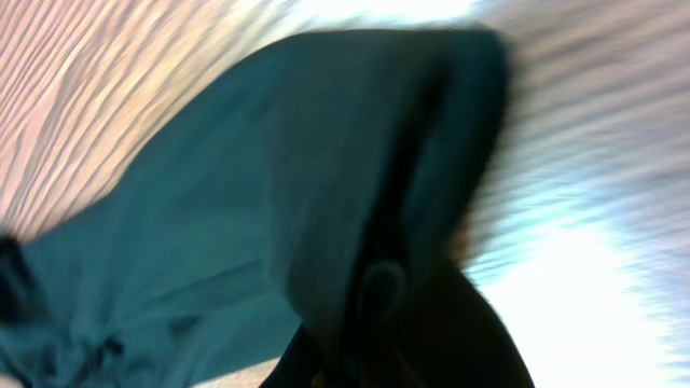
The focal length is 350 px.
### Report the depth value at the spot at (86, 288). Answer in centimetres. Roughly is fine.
30 centimetres

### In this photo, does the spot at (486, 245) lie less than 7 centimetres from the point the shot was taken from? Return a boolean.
false

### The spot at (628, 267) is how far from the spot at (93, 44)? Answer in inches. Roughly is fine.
12 inches

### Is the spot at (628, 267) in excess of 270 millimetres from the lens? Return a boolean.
false

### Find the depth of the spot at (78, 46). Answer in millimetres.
200 millimetres

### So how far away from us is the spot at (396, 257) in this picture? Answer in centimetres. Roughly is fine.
18 centimetres

